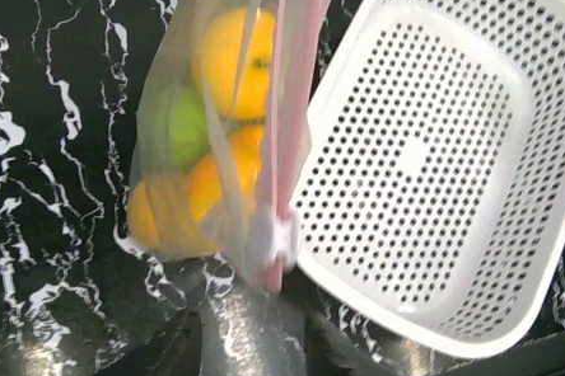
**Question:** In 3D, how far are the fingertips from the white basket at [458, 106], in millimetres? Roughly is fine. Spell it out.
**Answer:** Four hundred forty-three millimetres

